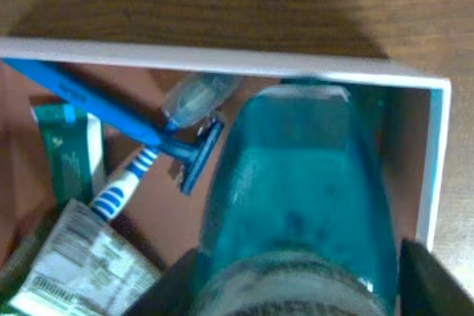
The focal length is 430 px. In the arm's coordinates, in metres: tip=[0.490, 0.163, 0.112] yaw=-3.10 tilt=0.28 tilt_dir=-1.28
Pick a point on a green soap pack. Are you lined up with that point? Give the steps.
Green soap pack: at (71, 126)
Spot straight below the gripper: (302, 146)
Offset right in the picture ≈ -0.113 m
Offset up in the picture ≈ 0.010 m
Picture right, in the arm's axes = (cos(yaw), sin(yaw)) = (cos(-3.10), sin(-3.10)) = (-0.999, -0.042)
Picture up, in the arm's axes = (-sin(yaw), cos(yaw)) = (0.042, -0.999)
Move = offset right · picture right + offset up · picture up = -0.113 · (-0.999, -0.042) + 0.010 · (0.042, -0.999) = (0.113, -0.005) m
Target = tip + move = (0.490, 0.163) + (0.113, -0.005) = (0.603, 0.158) m
Length of the move = √(0.113² + (-0.005)²) = 0.113 m
Lined up (within 0.02 m)? 0.113 ≥ 0.02, so no
